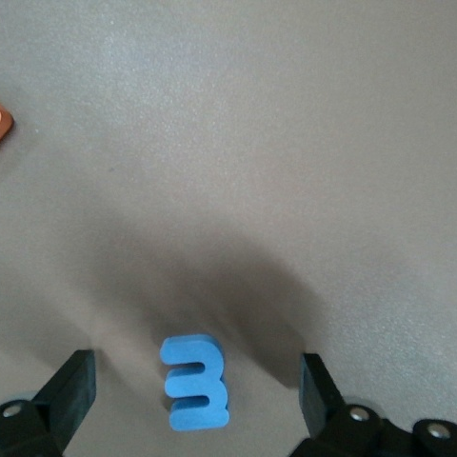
- Find the depth of the blue letter. Use inches. Tell me briefly.
- In this image, the depth of the blue letter is roughly 5.7 in.
